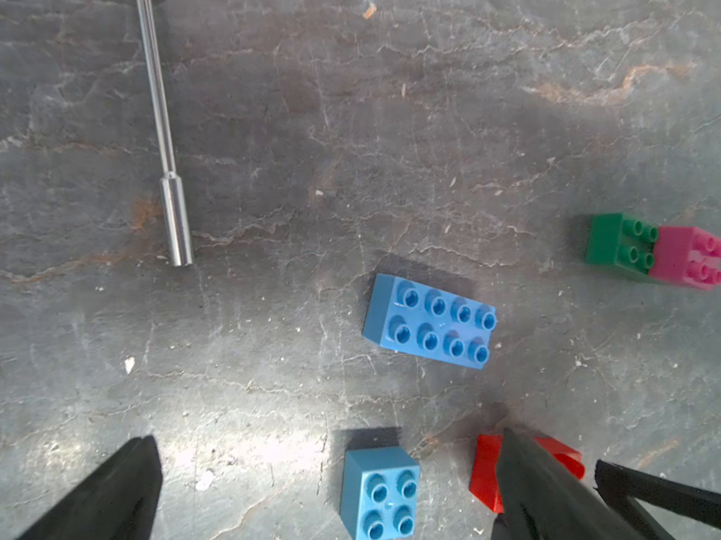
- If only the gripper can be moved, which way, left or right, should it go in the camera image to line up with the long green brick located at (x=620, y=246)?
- Right
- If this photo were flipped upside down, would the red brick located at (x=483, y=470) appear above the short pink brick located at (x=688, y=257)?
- Yes
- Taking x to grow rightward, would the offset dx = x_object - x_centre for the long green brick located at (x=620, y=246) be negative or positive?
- Positive
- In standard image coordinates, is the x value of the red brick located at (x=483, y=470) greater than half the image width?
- Yes
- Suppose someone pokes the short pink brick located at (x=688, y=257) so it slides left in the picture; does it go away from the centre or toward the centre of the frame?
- Toward the centre
